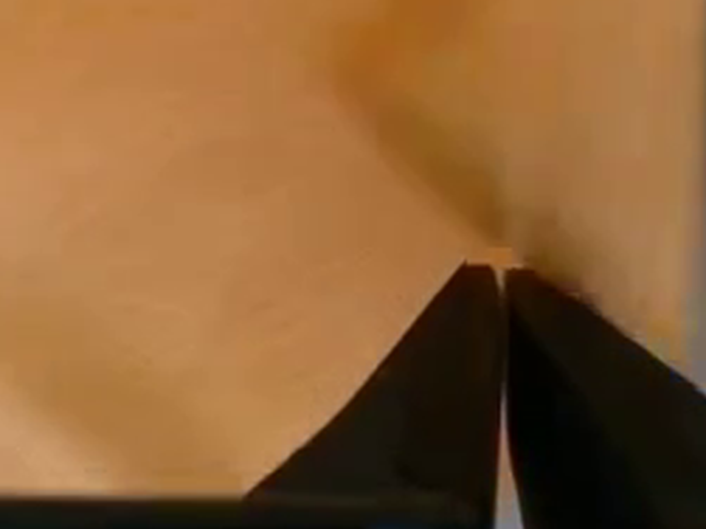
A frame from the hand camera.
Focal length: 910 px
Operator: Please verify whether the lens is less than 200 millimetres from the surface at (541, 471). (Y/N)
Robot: Y
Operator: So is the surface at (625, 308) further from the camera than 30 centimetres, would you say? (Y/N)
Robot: N
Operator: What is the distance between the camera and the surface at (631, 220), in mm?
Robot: 120
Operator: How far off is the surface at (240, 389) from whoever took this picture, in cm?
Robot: 14.0
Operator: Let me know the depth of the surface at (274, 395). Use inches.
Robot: 5.5
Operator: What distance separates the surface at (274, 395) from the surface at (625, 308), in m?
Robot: 0.053
